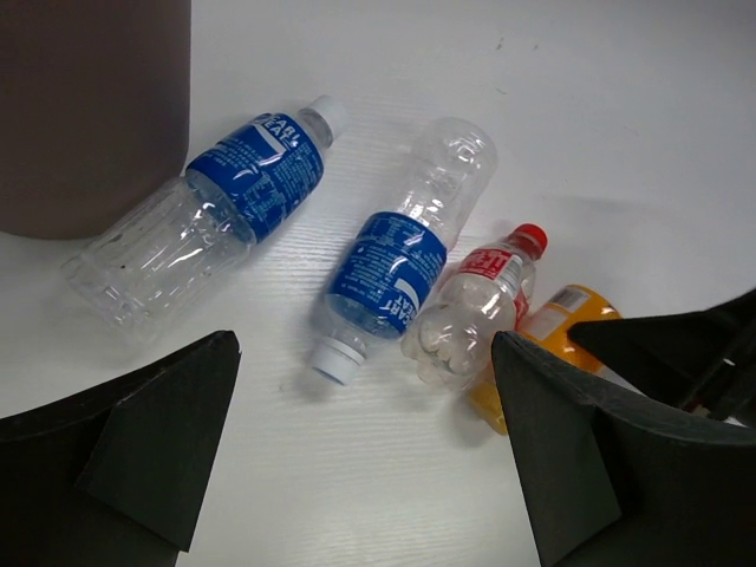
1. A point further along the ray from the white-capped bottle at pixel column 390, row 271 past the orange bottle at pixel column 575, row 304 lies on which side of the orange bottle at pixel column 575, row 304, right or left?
right
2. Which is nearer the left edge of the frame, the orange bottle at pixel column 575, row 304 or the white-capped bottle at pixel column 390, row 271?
the white-capped bottle
